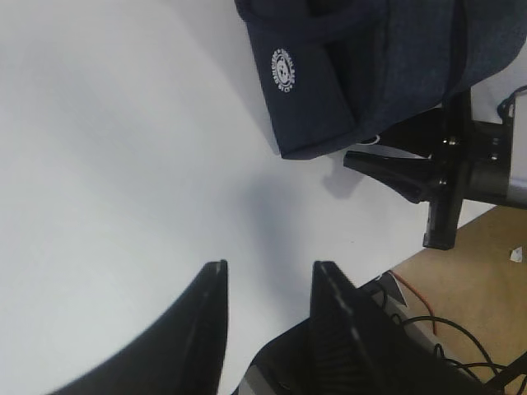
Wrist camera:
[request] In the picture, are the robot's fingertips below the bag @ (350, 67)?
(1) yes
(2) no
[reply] 1
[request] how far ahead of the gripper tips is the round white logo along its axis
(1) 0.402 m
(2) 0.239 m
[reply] 2
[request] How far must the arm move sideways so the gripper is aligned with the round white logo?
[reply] 0.011 m right
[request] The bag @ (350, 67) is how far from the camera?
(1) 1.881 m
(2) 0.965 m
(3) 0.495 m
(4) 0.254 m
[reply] 4
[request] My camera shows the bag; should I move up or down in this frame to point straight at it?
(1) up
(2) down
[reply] 1
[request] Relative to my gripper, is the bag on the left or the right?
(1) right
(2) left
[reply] 1
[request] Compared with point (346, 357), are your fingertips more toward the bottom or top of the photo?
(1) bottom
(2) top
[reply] 2
